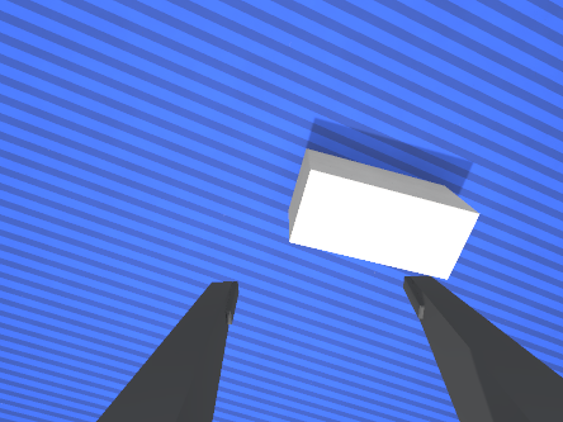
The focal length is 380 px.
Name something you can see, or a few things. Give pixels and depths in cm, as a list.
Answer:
- box (378, 216): 37.1 cm

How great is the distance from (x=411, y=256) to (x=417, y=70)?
0.656ft

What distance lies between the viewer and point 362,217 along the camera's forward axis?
14.65 inches

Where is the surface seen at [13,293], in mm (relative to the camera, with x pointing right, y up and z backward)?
(-354, -109, -518)

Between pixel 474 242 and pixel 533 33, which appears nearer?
pixel 533 33

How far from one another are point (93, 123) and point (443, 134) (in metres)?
0.394

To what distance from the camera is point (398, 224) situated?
375mm

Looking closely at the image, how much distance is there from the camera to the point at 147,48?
406mm

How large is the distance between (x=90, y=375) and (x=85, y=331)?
81 millimetres

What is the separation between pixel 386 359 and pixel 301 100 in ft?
1.272

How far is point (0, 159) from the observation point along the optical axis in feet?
1.481

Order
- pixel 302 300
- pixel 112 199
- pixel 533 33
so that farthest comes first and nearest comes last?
pixel 302 300 > pixel 112 199 > pixel 533 33

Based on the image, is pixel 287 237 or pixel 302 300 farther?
pixel 302 300

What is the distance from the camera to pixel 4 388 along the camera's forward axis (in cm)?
57.9

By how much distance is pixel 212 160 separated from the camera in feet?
1.470

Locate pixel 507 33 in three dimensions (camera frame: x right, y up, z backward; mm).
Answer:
(237, 185, -394)

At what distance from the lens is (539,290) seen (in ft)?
1.667

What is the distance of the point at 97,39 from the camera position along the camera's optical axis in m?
0.404
